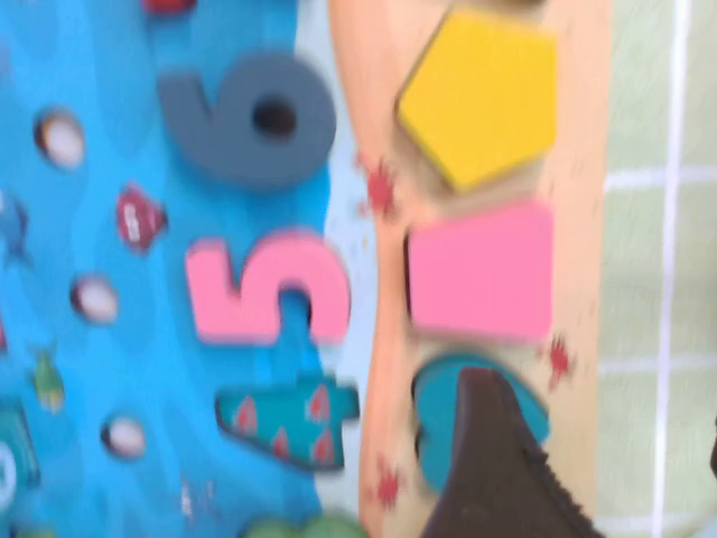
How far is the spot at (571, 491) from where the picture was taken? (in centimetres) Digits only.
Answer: 18.8
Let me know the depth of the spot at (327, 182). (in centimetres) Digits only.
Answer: 16.2
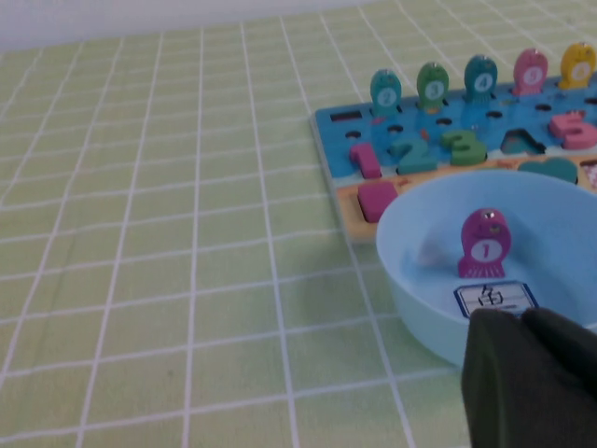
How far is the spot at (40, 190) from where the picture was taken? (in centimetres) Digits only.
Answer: 52.3
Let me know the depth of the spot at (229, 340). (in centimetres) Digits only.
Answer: 35.2
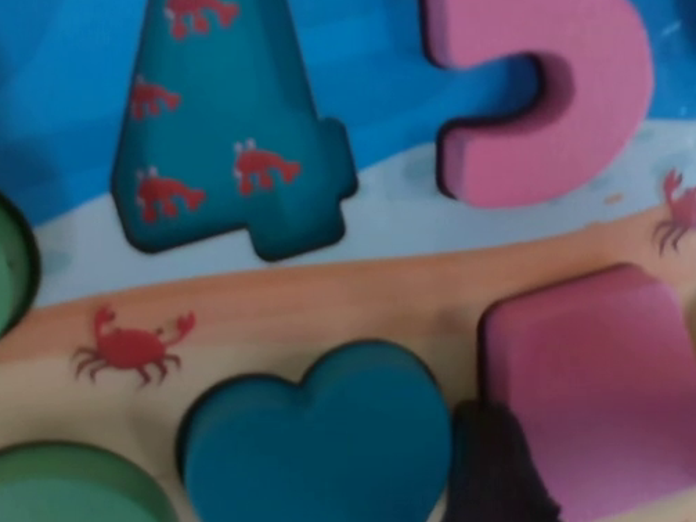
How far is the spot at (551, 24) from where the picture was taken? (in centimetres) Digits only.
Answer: 10.2
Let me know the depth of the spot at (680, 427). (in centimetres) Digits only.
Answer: 11.9
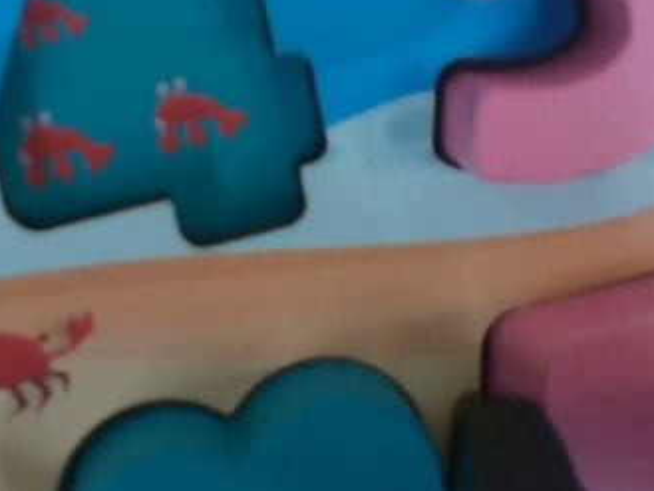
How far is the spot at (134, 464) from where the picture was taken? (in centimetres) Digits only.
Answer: 11.3
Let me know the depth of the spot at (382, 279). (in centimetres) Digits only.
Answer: 12.0
